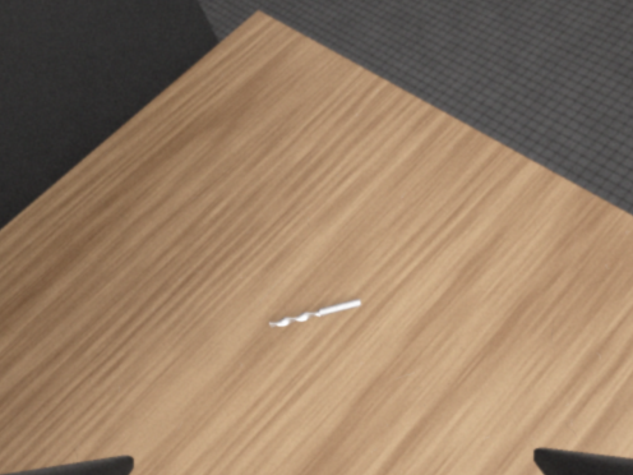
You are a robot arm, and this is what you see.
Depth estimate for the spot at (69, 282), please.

49.6 centimetres.

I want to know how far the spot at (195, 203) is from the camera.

50.5 centimetres.

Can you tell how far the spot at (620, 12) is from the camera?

145.1 centimetres.

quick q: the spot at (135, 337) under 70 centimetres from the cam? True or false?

True.

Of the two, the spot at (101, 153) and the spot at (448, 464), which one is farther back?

The spot at (101, 153).

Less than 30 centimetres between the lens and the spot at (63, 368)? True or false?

False.

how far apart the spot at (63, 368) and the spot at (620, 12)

164.9 centimetres.

